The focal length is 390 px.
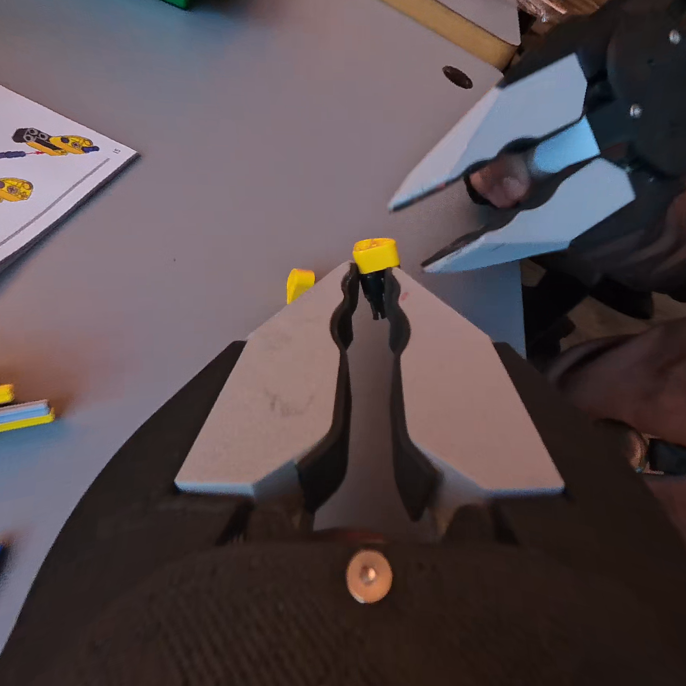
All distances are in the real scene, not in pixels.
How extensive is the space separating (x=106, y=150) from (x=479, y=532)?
0.735 feet

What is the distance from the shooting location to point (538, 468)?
0.067 metres

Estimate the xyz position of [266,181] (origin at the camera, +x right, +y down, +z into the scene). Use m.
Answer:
(-0.043, -0.094, 0.218)

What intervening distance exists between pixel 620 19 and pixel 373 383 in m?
0.193

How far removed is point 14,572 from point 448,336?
0.139 meters

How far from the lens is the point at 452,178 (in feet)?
0.458

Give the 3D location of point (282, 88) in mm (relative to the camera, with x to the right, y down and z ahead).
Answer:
(-42, -180, 259)

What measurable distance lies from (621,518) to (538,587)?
20 mm

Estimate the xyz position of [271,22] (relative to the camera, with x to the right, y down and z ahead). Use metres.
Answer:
(-0.057, -0.258, 0.291)

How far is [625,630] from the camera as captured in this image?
47 millimetres

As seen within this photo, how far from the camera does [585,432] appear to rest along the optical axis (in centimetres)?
7.2

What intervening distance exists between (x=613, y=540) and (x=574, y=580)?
0.012 meters

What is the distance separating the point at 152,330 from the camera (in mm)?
165

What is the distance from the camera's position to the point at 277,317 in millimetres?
104

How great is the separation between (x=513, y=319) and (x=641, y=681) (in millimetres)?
214

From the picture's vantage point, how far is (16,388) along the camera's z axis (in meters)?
0.144

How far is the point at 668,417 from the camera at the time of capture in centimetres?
20.8

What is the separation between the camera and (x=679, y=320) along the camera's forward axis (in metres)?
0.244
